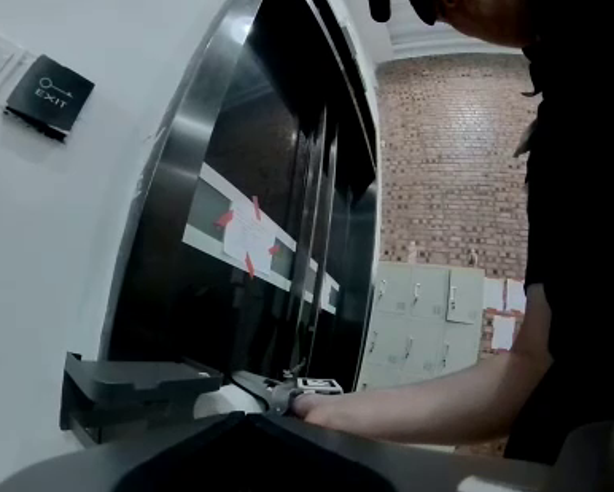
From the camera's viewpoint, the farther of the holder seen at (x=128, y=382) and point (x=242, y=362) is point (x=242, y=362).
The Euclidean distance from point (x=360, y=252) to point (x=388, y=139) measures 5.5 ft.
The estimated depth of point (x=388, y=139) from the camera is 9.7 ft.
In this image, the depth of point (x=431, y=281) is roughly 6.8 ft.
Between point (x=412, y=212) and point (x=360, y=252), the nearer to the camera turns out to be point (x=360, y=252).
